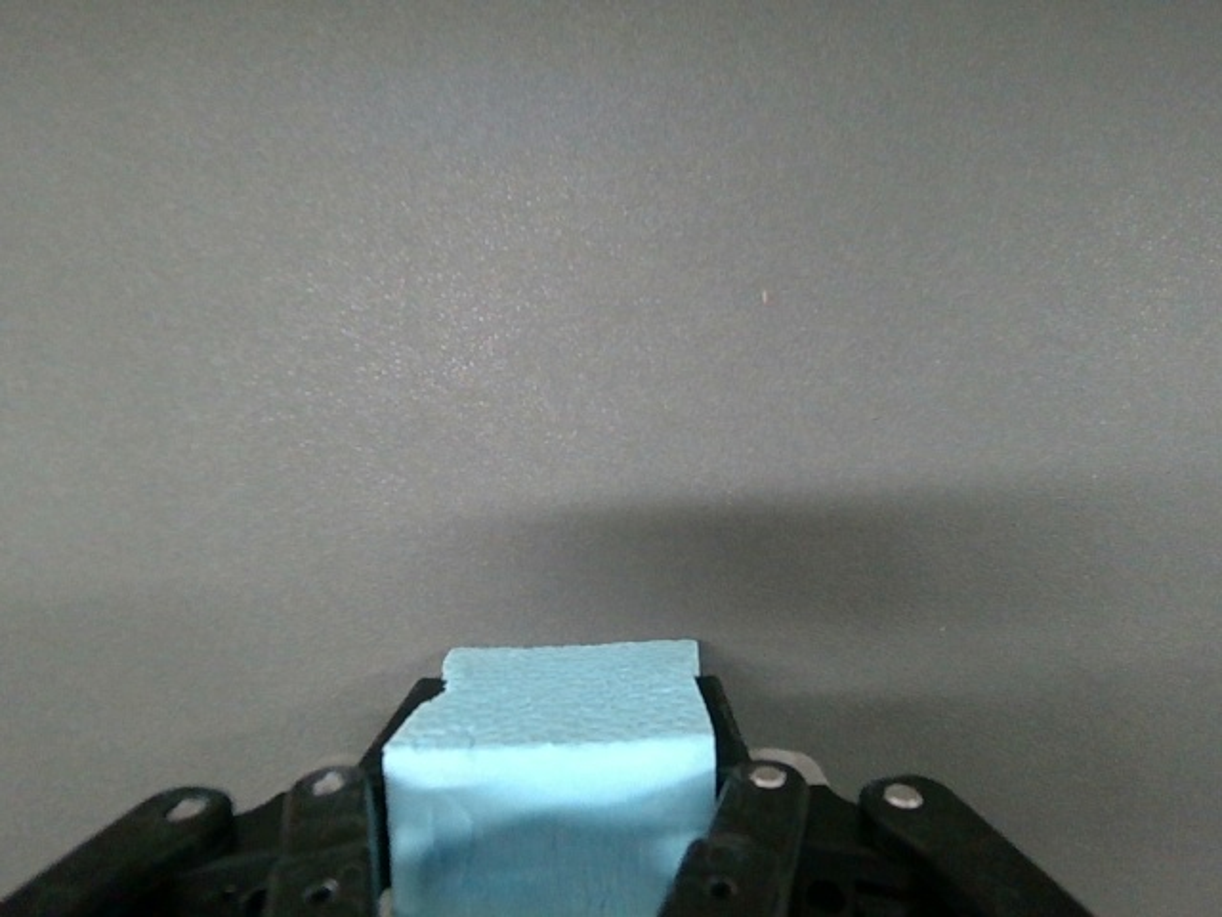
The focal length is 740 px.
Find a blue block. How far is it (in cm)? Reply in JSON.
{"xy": [554, 784], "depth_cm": 11.4}
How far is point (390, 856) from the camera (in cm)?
11.6
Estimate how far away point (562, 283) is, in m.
0.168
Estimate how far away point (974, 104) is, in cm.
16.4
